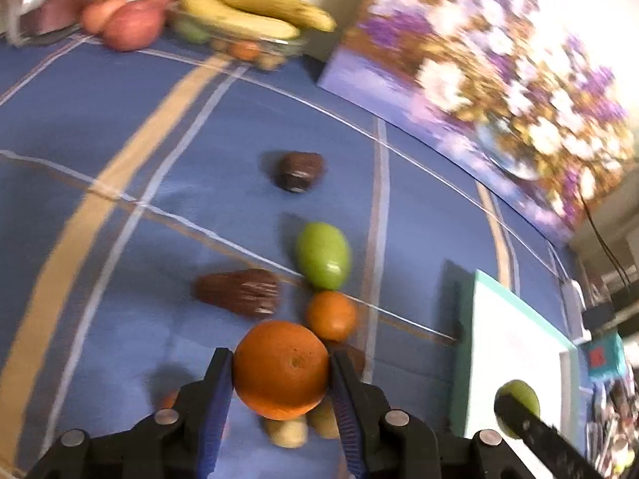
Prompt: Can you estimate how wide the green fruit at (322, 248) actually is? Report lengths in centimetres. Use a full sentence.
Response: The true width of the green fruit at (322, 248) is 3.9 cm.

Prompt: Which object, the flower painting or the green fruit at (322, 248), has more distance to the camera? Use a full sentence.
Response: Comparing how far the flower painting and the green fruit at (322, 248) are from the camera, the farther is the flower painting.

